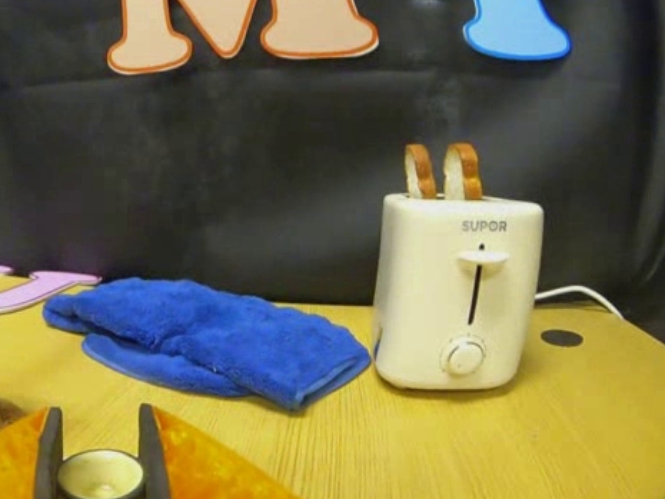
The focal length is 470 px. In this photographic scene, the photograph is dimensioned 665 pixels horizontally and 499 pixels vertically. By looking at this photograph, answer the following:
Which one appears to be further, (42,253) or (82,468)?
(42,253)

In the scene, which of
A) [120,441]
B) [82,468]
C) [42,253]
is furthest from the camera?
[42,253]

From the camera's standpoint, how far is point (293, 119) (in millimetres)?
599

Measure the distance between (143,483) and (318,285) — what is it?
565 millimetres

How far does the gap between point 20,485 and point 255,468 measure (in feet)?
0.195

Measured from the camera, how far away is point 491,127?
0.589m

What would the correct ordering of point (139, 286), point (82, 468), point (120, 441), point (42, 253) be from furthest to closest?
point (42, 253) → point (139, 286) → point (120, 441) → point (82, 468)

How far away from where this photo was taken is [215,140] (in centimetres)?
60.6

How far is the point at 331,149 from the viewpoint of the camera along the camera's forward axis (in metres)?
0.612

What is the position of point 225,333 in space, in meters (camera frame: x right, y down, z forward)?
(-0.096, 0.089, 0.412)

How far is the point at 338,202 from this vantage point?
632 millimetres

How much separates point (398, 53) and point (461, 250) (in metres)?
0.358

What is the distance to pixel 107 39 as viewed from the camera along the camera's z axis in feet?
1.827

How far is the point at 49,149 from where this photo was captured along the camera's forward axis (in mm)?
598

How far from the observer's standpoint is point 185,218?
2.086ft

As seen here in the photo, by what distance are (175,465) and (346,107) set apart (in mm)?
565

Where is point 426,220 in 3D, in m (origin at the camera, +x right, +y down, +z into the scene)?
(0.078, -0.024, 0.368)

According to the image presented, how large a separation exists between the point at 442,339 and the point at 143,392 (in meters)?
0.253

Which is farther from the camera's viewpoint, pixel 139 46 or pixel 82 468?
pixel 139 46

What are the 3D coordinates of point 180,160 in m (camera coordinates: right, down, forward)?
(-0.212, -0.144, 0.612)

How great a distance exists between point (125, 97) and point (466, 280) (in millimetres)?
539

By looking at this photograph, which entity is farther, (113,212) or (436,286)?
(113,212)

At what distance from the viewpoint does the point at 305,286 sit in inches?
26.22
